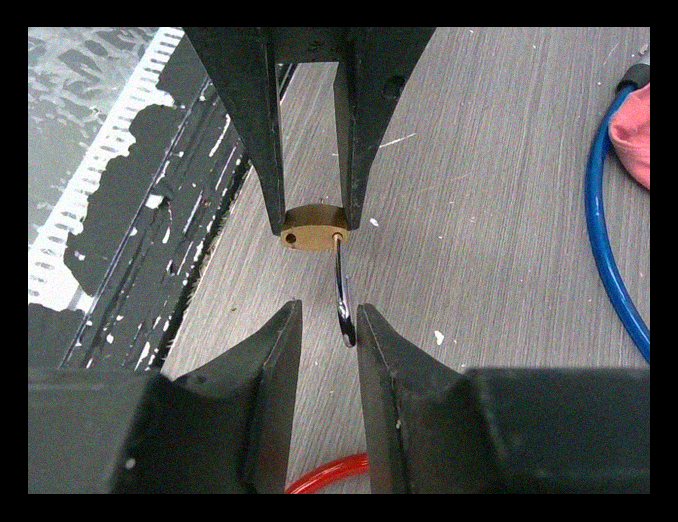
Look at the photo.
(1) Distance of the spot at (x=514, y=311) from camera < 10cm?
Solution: no
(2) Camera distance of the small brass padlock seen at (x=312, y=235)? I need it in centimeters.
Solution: 17.2
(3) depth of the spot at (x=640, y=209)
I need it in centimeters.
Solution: 33.6
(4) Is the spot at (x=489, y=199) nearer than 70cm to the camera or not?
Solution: yes
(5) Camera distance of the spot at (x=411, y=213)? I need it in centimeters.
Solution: 32.4
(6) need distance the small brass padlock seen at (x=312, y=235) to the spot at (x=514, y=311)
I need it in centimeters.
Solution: 20.9
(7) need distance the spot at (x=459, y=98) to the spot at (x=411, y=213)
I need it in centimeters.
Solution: 13.3
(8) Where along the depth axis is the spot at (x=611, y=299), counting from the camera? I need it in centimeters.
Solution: 30.6
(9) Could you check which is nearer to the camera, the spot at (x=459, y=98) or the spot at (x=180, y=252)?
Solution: spot at (x=180, y=252)
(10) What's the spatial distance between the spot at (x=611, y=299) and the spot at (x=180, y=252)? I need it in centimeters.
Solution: 35.0
